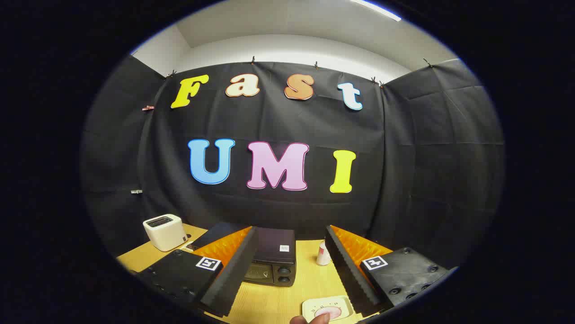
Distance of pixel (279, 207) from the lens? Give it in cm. About 85.2 centimetres from the camera.
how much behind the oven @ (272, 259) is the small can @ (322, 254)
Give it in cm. Close to 16.2 centimetres.
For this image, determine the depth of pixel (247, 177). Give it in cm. 83.3 centimetres from the camera.
